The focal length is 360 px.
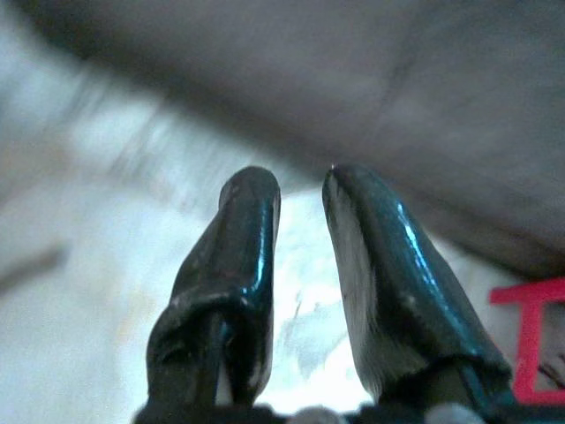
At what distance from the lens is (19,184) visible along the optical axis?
0.798 metres

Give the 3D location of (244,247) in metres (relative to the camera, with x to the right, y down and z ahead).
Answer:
(-0.006, 0.008, 0.062)

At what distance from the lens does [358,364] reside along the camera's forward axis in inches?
2.79

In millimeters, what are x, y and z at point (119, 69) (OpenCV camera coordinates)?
(-383, -320, 856)

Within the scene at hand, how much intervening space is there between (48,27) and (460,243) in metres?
1.116

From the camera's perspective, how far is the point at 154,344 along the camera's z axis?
0.218ft

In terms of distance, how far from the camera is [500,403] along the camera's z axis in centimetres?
6.4

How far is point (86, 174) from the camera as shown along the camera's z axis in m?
0.812

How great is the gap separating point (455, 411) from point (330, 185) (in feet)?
0.180

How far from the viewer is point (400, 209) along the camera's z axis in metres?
0.069

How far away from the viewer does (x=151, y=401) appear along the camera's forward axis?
0.061 m

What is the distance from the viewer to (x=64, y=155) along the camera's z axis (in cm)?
81.7

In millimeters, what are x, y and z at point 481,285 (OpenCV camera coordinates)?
(509, 208, 890)

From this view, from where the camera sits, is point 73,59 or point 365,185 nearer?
point 365,185

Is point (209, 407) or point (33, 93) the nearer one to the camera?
point (209, 407)

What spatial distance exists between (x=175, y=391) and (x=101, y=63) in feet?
3.172

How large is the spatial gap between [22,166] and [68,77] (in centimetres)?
24.1

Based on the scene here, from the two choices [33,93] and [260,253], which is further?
[33,93]

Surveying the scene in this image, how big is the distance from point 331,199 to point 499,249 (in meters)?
0.983

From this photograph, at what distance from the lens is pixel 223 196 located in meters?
0.079

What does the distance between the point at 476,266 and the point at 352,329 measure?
3.199 ft
